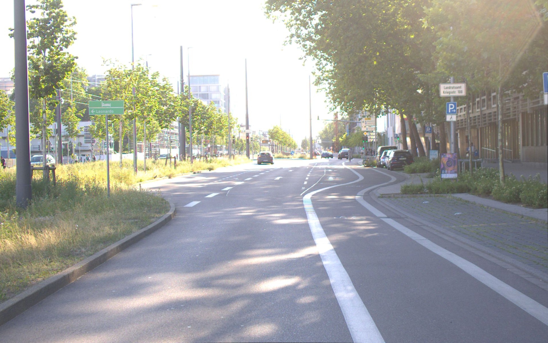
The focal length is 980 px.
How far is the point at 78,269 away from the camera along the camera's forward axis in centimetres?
1190

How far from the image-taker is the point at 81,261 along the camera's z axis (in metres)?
12.9

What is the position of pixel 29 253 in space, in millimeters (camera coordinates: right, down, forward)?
(-3309, 1163, 13356)

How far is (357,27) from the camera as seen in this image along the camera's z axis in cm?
4793

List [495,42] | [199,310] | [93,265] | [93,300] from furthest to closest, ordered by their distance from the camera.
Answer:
[495,42], [93,265], [93,300], [199,310]

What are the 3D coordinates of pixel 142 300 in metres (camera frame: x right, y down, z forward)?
(-1.34, 1.36, 10.11)

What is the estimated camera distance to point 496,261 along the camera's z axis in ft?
45.1

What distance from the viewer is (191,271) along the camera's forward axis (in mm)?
12679

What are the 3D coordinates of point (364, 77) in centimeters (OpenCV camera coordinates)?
(505, -488, 5349)

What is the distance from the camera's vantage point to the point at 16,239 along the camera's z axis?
14491 mm

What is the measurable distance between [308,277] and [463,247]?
4.69 m

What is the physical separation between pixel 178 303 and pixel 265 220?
12.3 metres

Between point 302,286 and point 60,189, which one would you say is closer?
point 302,286

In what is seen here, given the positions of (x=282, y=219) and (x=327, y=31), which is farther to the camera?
(x=327, y=31)

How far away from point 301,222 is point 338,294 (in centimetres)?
1109

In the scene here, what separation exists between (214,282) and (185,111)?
168 ft

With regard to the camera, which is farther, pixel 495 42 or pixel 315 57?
pixel 315 57

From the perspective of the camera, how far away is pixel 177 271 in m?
12.7

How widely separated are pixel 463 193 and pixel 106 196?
11.5m

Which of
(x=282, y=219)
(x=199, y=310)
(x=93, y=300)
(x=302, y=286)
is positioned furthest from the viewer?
(x=282, y=219)

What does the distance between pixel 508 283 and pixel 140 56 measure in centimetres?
3845

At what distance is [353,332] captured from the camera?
837 cm

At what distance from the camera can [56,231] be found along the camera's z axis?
692 inches
